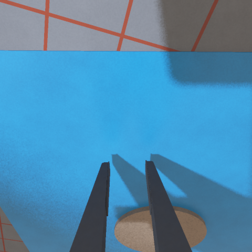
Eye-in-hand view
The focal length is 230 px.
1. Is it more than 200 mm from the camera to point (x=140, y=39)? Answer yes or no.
No.
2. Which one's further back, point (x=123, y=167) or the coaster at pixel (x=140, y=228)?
coaster at pixel (x=140, y=228)
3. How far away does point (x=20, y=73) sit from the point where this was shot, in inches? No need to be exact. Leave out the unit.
5
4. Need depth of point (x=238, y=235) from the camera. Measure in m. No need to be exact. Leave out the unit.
0.22
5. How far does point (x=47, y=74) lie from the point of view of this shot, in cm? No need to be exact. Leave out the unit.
12
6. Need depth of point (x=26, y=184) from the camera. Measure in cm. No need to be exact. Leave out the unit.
18
